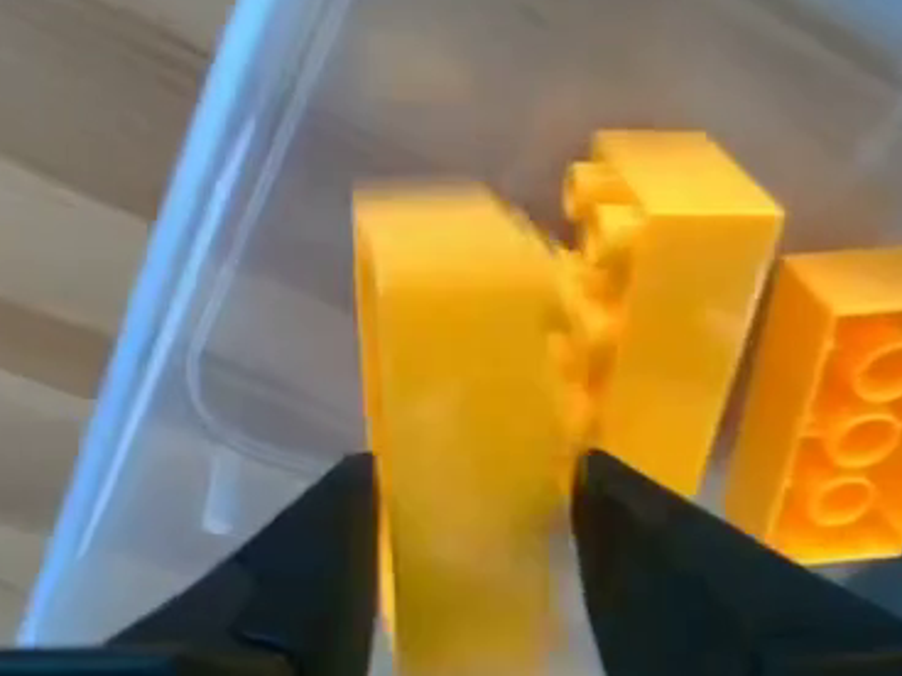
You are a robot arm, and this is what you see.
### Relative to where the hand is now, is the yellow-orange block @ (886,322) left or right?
right

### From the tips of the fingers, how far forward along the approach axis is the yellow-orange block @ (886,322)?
31 millimeters

